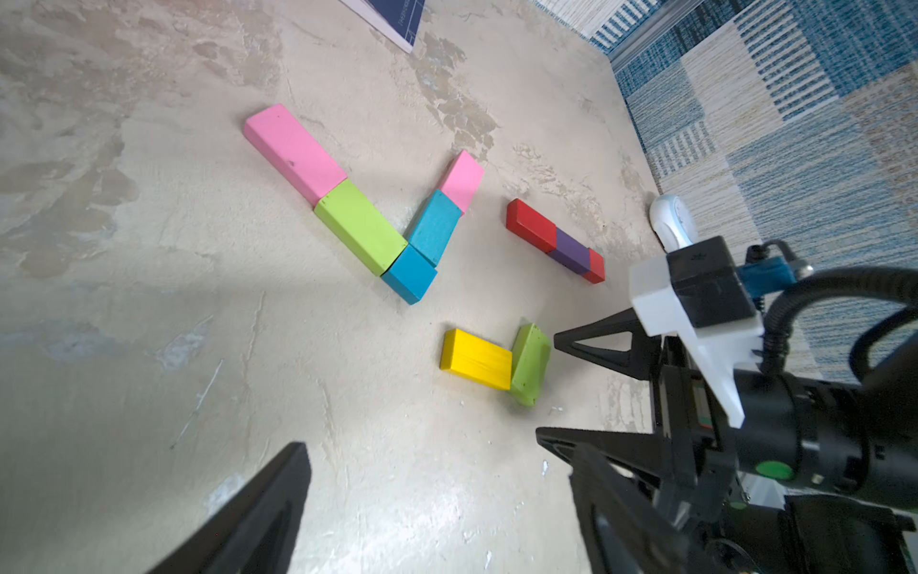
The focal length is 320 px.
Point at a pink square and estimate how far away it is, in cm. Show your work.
Pixel: (272, 130)
Edge pixels: (276, 168), (310, 135)
Apparent size = √((310 - 276)² + (168 - 135)²) = 47 px
Real size ≈ 3.1 cm
Distance = focal length · real size / apparent size = 320 · 3.1 / 47 = 21.1 cm
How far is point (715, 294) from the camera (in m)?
0.155
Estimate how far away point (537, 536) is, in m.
0.239
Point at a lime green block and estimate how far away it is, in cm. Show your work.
Pixel: (345, 210)
Edge pixels: (344, 243), (378, 211)
Apparent size = √((378 - 344)² + (243 - 211)²) = 47 px
Real size ≈ 3.1 cm
Distance = focal length · real size / apparent size = 320 · 3.1 / 47 = 21.1 cm
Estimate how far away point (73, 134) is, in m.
0.155
